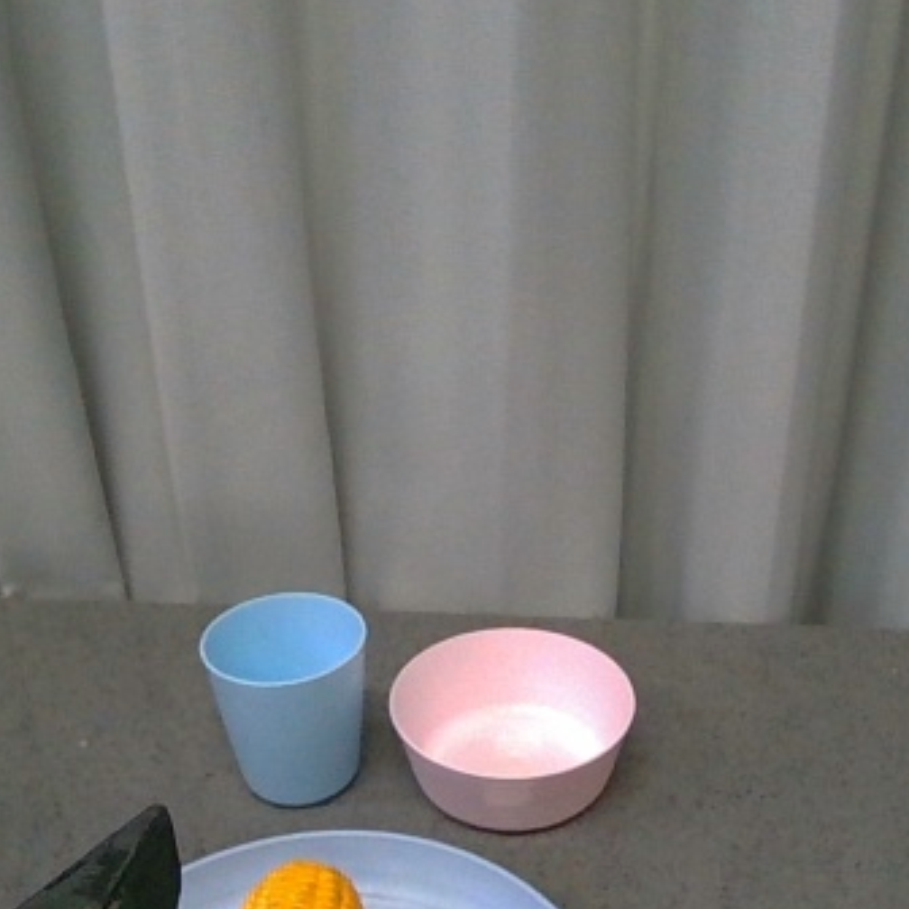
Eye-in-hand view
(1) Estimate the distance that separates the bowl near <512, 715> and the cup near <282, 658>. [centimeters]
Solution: 12.6 cm
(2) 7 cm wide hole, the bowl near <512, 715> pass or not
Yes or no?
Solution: no
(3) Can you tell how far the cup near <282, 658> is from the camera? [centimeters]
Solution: 54.9 cm
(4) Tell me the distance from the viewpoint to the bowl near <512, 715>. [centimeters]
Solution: 58.2 cm
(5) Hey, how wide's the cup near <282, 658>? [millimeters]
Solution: 66 mm
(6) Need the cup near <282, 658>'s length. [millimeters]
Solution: 104 mm
